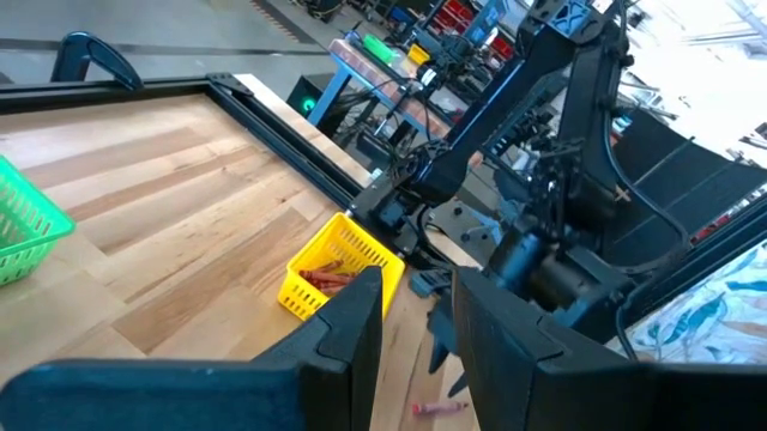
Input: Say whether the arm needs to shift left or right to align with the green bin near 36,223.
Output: left
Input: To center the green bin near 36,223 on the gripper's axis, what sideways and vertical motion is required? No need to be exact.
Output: 27 centimetres to the left, 4 centimetres down
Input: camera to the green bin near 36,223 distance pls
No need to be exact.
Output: 28 centimetres
